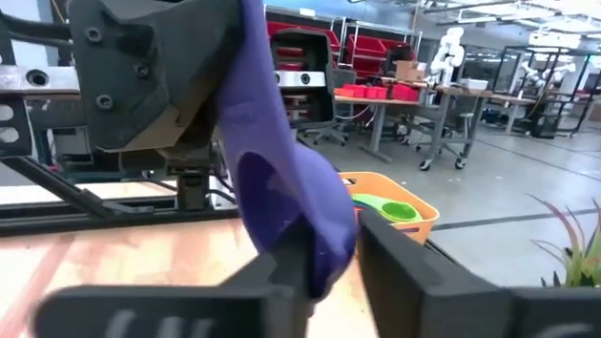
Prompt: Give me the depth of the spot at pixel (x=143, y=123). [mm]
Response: 114

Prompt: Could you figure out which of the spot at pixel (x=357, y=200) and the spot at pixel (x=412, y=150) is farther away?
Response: spot at pixel (x=412, y=150)

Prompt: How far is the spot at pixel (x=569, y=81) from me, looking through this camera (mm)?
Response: 4817

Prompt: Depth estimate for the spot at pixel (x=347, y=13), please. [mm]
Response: 4761

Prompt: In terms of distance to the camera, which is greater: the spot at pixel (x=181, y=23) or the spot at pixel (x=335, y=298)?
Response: spot at pixel (x=335, y=298)

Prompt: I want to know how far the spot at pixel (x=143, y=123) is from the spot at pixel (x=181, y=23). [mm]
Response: 42

